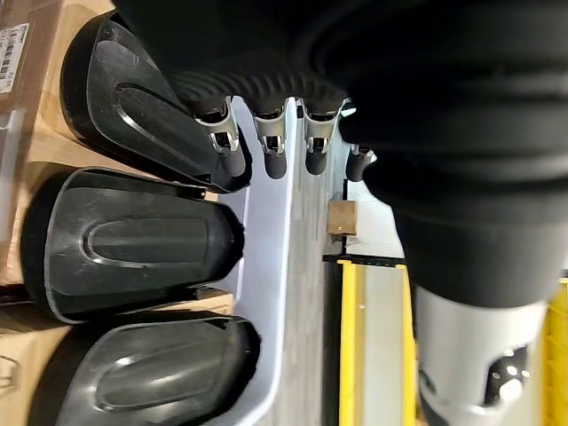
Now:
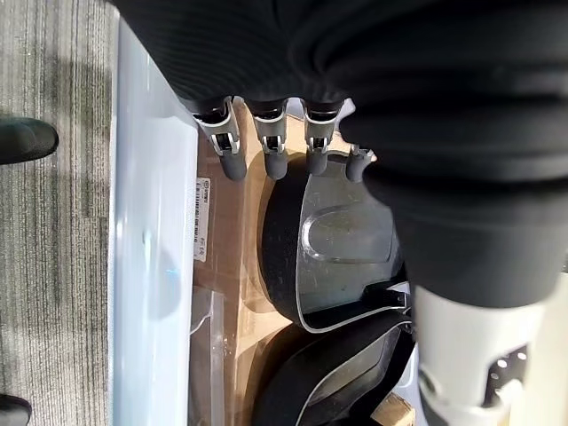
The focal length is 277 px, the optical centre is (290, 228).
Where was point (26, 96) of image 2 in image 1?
out of view
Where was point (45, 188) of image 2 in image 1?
out of view
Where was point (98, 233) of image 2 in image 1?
out of view
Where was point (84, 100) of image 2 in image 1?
out of view
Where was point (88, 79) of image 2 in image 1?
out of view
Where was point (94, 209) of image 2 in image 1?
out of view
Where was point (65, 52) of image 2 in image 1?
out of view
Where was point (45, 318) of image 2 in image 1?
out of view
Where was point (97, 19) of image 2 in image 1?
out of view
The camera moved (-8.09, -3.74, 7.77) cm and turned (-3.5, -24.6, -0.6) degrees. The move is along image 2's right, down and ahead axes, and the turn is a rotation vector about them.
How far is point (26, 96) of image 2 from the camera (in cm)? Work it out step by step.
Match in image 1: out of view, so can't triangulate
Depth by eye ≈ 50.5 cm
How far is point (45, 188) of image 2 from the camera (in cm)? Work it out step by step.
Match in image 1: out of view, so can't triangulate
Depth by eye ≈ 53.6 cm
